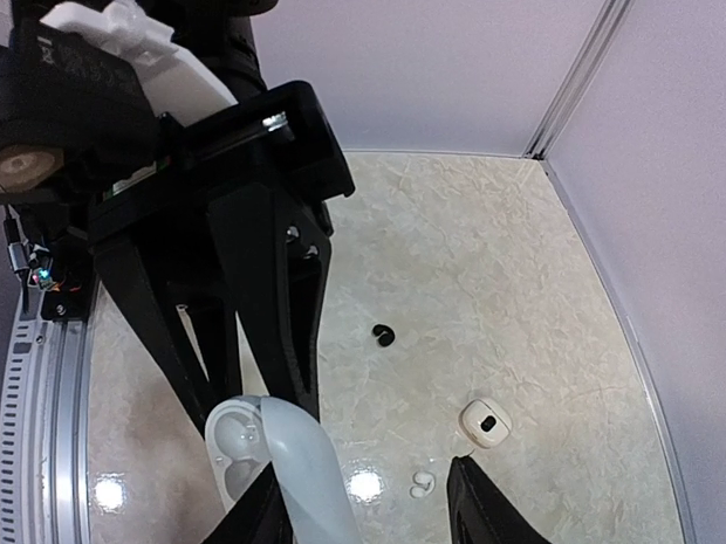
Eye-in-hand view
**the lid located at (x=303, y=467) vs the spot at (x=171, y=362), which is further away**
The farther one is the spot at (x=171, y=362).

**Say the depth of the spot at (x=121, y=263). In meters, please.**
Depth: 0.108 m.

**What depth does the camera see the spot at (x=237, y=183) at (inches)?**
I'd estimate 4.1 in.

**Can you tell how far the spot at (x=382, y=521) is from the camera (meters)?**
That's 0.338 m.

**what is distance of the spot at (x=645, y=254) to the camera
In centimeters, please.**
The depth is 49.5 cm.

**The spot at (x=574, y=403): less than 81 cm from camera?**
Yep

